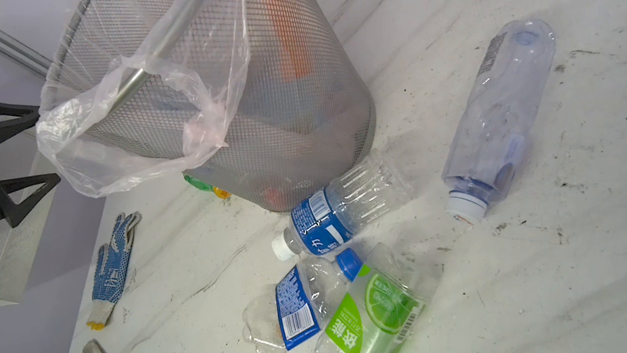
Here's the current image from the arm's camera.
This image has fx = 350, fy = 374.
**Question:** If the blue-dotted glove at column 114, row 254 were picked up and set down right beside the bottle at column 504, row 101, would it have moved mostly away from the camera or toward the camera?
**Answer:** toward the camera

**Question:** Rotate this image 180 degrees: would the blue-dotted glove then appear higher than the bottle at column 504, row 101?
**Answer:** yes

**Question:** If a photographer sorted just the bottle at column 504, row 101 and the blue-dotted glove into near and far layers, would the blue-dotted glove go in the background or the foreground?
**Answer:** the background

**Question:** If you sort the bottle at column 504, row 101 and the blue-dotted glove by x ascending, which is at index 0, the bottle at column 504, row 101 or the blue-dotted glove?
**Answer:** the blue-dotted glove

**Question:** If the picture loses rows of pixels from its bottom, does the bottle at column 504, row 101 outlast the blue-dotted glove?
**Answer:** yes

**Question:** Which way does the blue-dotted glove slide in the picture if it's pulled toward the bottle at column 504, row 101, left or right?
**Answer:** right

